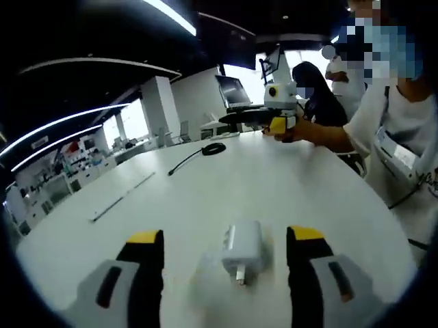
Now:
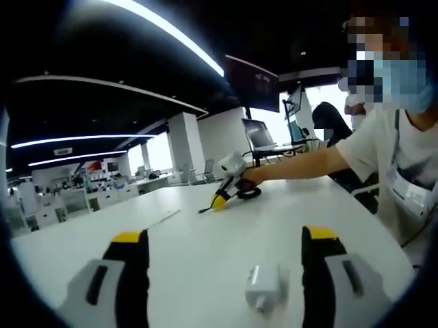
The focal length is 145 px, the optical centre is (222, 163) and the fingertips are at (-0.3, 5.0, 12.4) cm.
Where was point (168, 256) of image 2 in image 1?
[143, 222]
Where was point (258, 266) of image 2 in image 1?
[235, 226]
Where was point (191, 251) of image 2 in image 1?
[167, 213]
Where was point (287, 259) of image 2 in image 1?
[269, 220]
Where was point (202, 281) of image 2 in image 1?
[179, 247]
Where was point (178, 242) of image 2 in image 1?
[153, 206]
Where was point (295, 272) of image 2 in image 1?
[278, 233]
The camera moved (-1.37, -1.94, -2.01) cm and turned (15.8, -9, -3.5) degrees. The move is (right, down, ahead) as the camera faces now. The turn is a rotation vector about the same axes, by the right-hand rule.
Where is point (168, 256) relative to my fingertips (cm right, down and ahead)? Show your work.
Match in image 1: (143, 222)
Lens distortion: too large to triangulate
Depth by eye ~ 22.7 cm
Right of the camera ~ -10.7 cm
Down from the camera ~ 18.3 cm
From the fingertips = (right, down, depth) - fingertips = (-10.7, 18.3, 22.7) - (-0.3, 5.0, 12.4) = (-10.4, 13.3, 10.3) cm
If I closed now, would that point be between the fingertips? no
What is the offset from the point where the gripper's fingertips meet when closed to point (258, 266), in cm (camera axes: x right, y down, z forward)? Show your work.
Match in image 1: (235, 226)
Lens distortion: too large to triangulate
Depth by eye ~ 13.6 cm
Right of the camera ~ 4.3 cm
Down from the camera ~ 12.3 cm
From the fingertips = (right, down, depth) - fingertips = (4.3, 12.3, 13.6) - (-0.3, 5.0, 12.4) = (4.6, 7.3, 1.2) cm
If I closed now, would that point be between the fingertips? no
